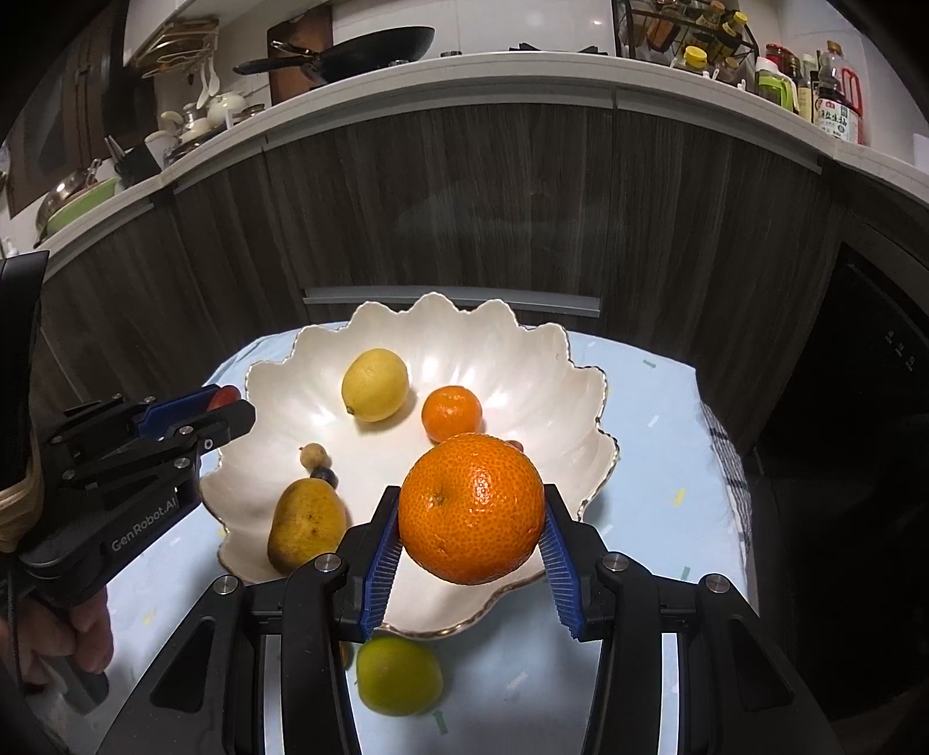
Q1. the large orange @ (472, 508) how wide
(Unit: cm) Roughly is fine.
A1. 4 centimeters

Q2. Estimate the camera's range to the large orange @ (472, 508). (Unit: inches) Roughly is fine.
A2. 4 inches

